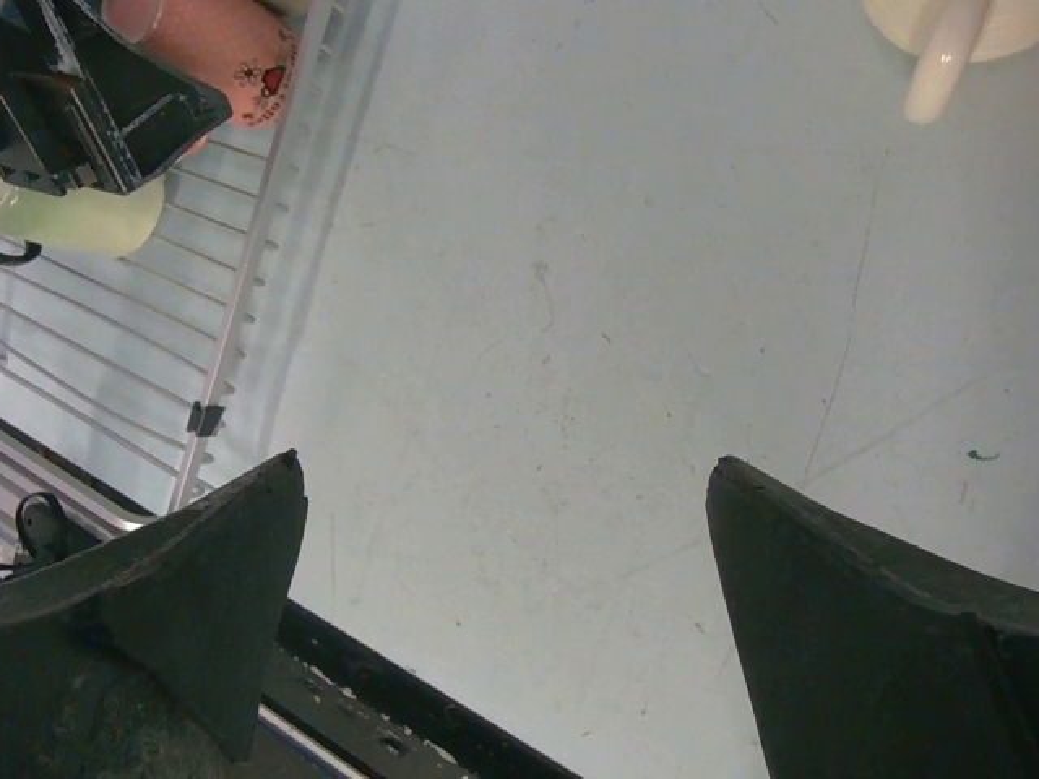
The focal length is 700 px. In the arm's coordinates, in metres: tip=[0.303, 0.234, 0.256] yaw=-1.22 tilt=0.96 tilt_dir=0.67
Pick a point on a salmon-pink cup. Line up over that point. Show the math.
Salmon-pink cup: at (221, 39)
Where the gripper would land: (696, 423)
Offset right in the image ≈ -0.227 m
Offset up in the image ≈ 0.200 m
Image right, in the arm's axes = (cos(yaw), sin(yaw)) = (cos(-1.22), sin(-1.22)) = (0.344, -0.939)
Image up, in the arm's axes = (-sin(yaw), cos(yaw)) = (0.939, 0.344)
Move = offset right × image right + offset up × image up = -0.227 × (0.344, -0.939) + 0.200 × (0.939, 0.344) = (0.110, 0.282) m
Goal = tip + move = (0.303, 0.234) + (0.110, 0.282) = (0.413, 0.516) m
Distance to move = √(0.110² + 0.282²) = 0.303 m
Lined up before moving (within 0.02 m)? 0.303 ≥ 0.02, so no
